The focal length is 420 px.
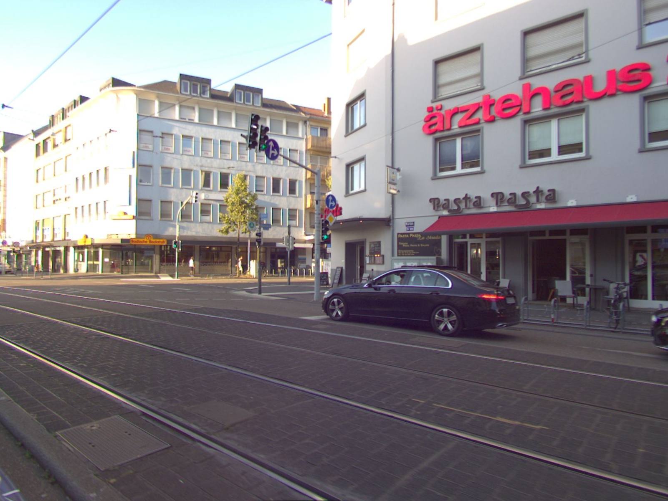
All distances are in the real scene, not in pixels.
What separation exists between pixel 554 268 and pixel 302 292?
11383 mm

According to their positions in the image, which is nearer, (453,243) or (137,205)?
(453,243)

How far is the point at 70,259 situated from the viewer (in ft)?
138

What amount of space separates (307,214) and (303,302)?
28.6 meters

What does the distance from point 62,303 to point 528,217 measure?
15.7 m

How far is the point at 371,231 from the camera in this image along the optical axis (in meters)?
19.4

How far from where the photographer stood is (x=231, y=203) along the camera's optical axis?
116 ft

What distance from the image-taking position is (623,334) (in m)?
9.76

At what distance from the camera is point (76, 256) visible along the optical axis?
4090 cm

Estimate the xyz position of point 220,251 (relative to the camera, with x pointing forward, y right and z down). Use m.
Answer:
(39.76, -11.01, 0.14)

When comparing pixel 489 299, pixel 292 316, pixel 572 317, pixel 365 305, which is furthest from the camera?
pixel 572 317

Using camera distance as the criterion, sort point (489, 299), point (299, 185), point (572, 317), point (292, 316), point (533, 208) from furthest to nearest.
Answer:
point (299, 185)
point (533, 208)
point (572, 317)
point (292, 316)
point (489, 299)

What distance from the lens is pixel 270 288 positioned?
2299 cm

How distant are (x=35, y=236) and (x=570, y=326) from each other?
58.8m

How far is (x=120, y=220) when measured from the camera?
119 feet

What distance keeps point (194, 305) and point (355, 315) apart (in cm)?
615

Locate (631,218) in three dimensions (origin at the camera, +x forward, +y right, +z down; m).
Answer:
(11.75, 7.99, -0.83)

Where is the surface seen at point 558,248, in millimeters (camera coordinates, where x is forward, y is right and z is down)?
(18696, 9671, -72)

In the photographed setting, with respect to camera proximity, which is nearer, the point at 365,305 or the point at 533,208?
the point at 365,305

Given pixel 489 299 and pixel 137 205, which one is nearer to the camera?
pixel 489 299

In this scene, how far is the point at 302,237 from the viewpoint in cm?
4377

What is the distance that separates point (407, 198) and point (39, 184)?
5091 cm

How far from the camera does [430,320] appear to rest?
29.2 ft
